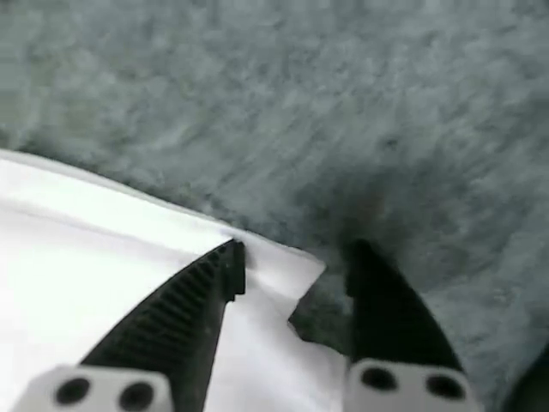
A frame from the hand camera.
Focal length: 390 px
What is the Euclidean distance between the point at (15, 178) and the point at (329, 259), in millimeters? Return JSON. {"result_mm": 95}
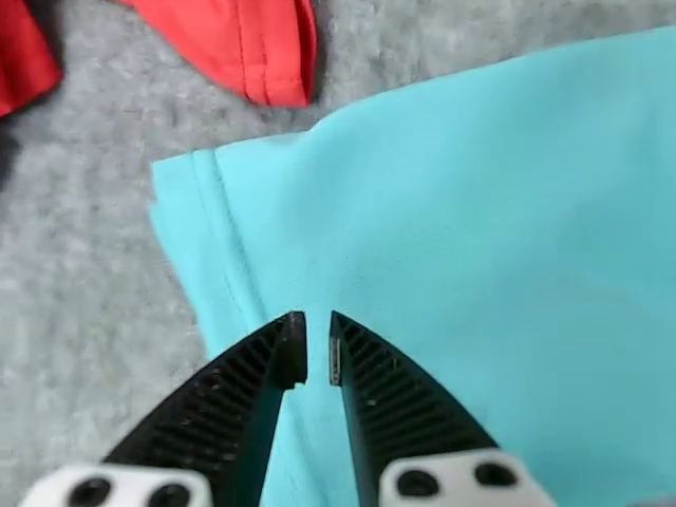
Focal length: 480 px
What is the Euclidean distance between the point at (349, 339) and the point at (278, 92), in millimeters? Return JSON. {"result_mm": 73}
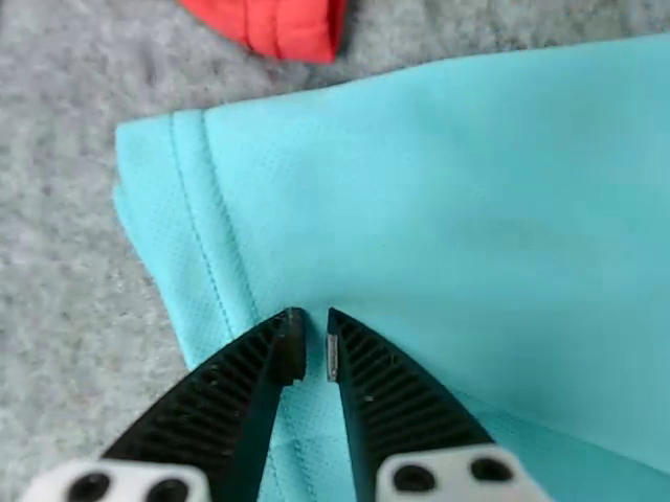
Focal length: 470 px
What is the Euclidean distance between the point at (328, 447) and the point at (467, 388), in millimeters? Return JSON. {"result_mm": 40}
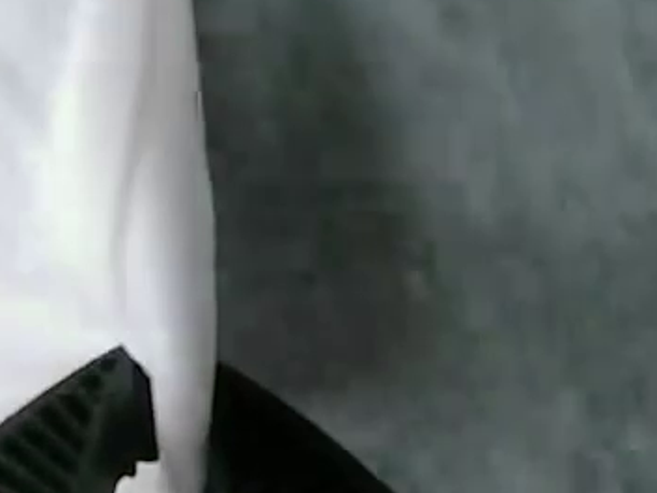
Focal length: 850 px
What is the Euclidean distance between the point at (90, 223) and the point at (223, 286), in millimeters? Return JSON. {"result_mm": 24}
